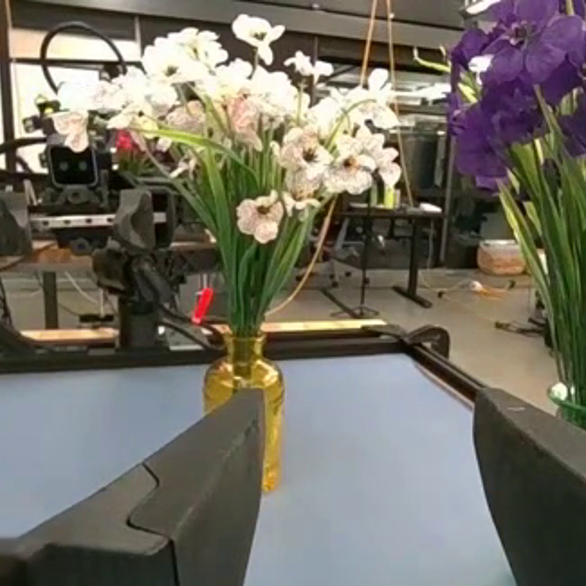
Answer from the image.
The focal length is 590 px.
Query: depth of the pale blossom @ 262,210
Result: 37.5 cm.
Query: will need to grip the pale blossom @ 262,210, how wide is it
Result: 2.9 cm.
